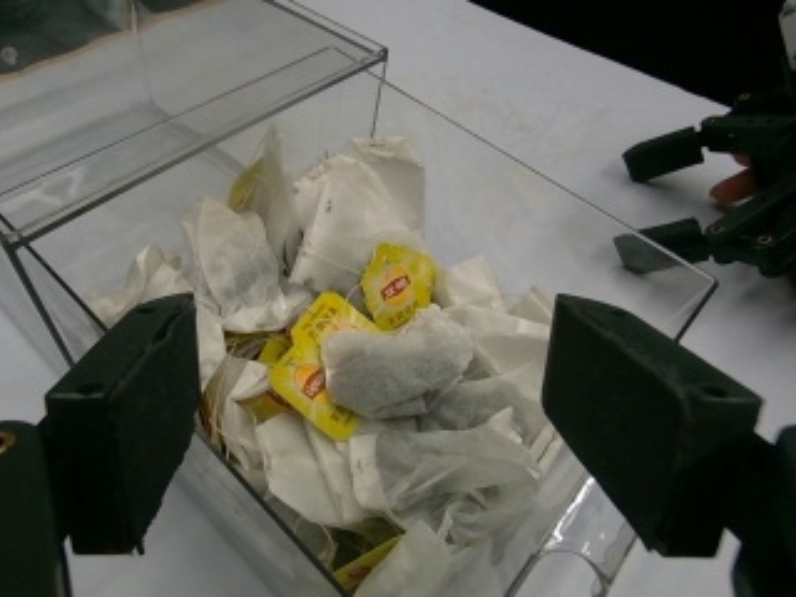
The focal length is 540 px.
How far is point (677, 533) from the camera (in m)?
0.070
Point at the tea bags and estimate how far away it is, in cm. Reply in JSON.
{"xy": [391, 374], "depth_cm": 17.1}
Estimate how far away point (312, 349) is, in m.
0.188
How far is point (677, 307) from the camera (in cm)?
17.2
